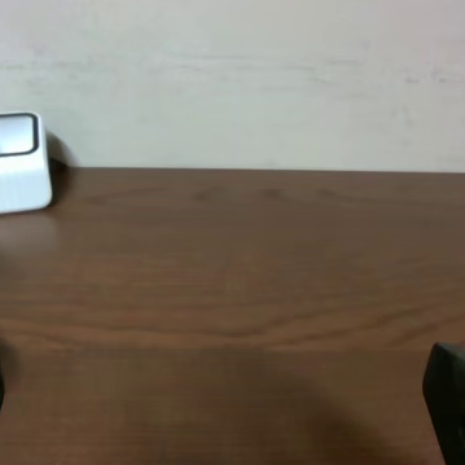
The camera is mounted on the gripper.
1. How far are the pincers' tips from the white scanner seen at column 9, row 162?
The gap is 44.6 centimetres.
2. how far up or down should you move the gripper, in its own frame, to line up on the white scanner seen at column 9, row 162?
Shift 5.3 centimetres down.
